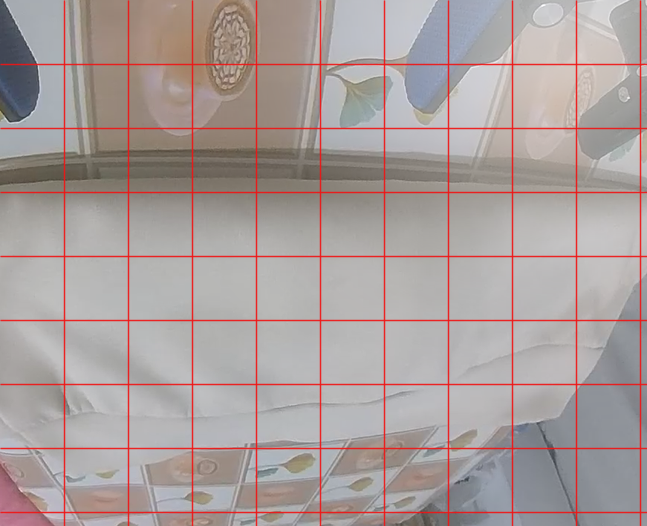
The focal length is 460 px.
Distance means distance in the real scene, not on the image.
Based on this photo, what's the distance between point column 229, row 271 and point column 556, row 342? 28.3 centimeters
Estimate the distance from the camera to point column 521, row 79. 21.3 centimeters
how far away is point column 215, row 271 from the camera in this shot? 19.6 centimeters
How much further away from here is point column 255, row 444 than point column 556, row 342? 6.1 centimeters
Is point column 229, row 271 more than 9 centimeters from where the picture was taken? yes
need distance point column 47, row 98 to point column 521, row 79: 23.0 centimeters
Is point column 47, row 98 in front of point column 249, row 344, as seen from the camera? yes
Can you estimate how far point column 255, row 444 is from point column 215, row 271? 26.4 centimeters
